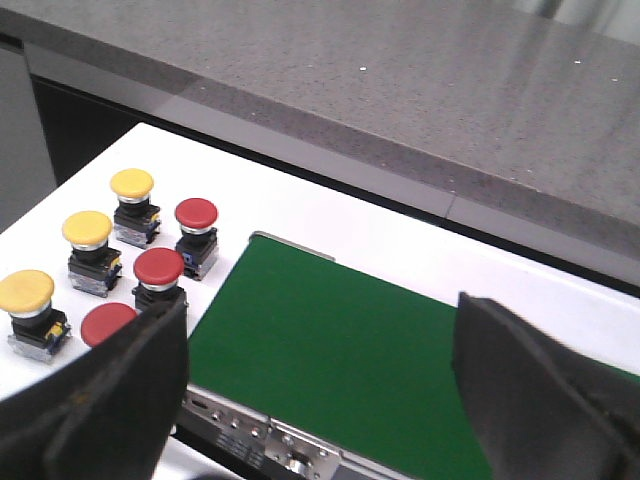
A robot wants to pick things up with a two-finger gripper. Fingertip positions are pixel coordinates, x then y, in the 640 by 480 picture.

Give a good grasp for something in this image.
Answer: [[53, 258], [128, 243]]

